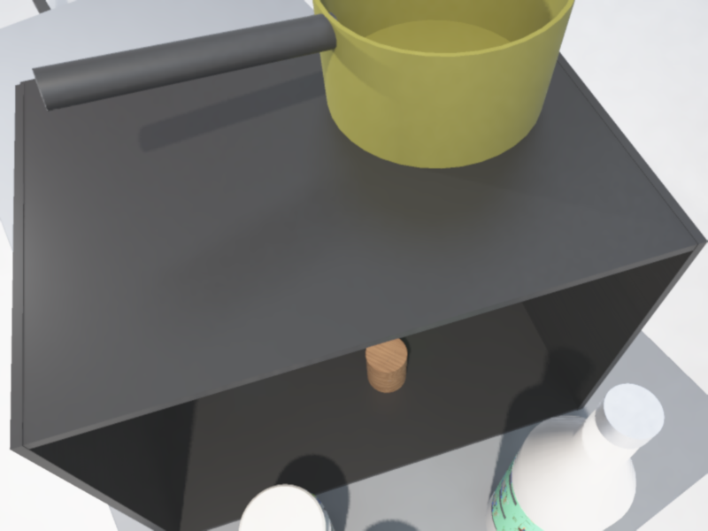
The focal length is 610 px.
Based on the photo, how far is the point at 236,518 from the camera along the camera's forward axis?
0.578 metres

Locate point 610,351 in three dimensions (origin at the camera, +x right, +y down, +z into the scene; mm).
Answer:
(220, 74, 523)

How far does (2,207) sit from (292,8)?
0.556 metres

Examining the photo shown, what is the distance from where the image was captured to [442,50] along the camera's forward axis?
486 mm

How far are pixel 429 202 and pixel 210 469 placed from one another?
1.214ft

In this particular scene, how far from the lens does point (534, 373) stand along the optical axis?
2.108ft

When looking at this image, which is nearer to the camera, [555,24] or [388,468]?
[555,24]

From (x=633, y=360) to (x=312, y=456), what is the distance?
0.355 meters

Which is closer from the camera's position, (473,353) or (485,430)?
(485,430)

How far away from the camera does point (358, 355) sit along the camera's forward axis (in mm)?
664

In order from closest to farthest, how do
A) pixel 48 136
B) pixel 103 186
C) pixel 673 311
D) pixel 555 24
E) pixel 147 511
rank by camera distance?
pixel 555 24
pixel 103 186
pixel 48 136
pixel 147 511
pixel 673 311

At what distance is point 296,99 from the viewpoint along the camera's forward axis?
0.468 metres

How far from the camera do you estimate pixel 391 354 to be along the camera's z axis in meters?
0.605

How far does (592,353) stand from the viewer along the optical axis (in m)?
0.555

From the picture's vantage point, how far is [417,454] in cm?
60.2

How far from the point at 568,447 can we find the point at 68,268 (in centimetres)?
33.6

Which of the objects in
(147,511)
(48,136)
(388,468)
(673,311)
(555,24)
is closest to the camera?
(555,24)

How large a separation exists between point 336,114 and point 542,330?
0.352 m

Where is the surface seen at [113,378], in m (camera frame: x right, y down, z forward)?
(-0.138, 0.065, 0.348)

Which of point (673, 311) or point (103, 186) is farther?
point (673, 311)

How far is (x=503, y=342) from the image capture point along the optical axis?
2.176ft

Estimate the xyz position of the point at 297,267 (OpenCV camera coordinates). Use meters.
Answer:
(-0.035, 0.001, 0.383)

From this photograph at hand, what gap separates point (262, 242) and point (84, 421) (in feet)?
0.483
